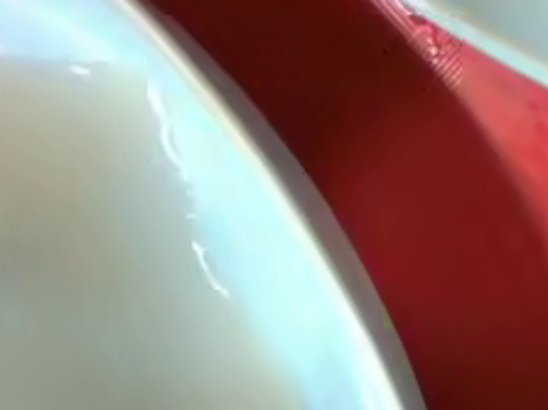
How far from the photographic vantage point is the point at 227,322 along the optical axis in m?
0.094

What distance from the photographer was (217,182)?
8.9 cm

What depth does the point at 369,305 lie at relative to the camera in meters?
0.084

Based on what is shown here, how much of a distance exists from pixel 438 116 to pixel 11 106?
5.2 cm

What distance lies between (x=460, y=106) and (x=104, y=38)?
1.55 inches

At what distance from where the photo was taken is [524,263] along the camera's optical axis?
0.253 ft

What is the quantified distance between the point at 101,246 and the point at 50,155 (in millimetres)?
12

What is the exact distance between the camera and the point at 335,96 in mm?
84

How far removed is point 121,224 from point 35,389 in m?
0.031

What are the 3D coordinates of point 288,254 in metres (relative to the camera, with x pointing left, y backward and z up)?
(-0.002, -0.086, -0.005)

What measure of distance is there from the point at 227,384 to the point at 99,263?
0.070 ft

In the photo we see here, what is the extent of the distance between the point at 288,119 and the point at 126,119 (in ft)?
0.062

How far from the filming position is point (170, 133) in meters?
0.091

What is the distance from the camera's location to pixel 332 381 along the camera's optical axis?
0.087 meters

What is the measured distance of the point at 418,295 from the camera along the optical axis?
8.4cm

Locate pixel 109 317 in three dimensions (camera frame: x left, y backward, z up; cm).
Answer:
(2.0, -10.4, -1.4)

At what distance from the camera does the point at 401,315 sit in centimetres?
8.5

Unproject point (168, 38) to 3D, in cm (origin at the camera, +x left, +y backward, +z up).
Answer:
(1.0, -8.9, 1.7)
